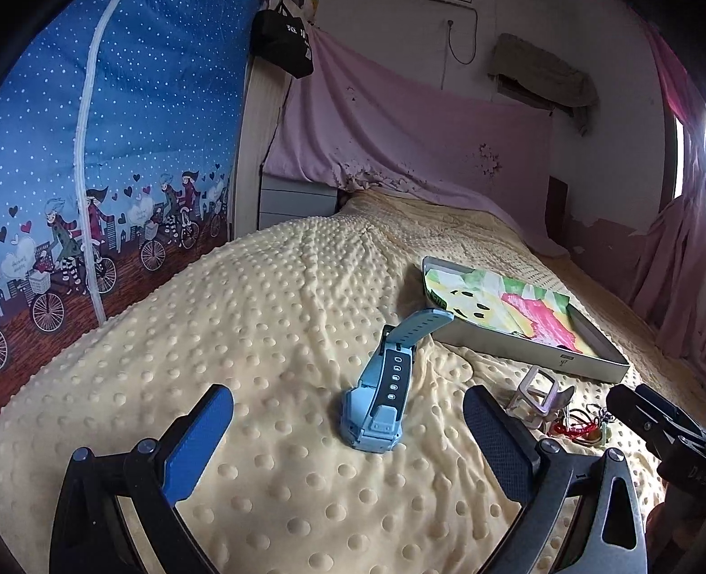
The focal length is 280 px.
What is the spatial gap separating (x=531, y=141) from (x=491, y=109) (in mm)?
329

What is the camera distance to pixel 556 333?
1.230ft

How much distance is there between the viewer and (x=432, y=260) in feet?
1.61

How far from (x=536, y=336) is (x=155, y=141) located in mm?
956

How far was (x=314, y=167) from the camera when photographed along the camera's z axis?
1.26 metres

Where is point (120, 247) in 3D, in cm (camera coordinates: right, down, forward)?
(-58.1, -11.3, 50.9)

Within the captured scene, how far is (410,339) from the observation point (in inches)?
6.28

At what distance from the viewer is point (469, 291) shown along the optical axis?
0.45 metres

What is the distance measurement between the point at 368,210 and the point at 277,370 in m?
0.93

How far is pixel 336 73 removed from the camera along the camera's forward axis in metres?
1.32

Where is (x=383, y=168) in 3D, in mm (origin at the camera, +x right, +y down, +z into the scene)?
(157, -611, 1332)

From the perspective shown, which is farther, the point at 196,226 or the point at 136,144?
the point at 196,226

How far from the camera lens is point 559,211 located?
4.715ft

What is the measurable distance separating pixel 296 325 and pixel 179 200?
72.4 centimetres

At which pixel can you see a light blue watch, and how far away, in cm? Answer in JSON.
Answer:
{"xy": [384, 391], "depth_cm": 15.1}

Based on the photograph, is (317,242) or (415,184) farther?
(415,184)

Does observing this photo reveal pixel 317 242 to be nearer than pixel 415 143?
Yes

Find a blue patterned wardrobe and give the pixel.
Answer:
(106,153)

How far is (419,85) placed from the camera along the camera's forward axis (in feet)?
4.50
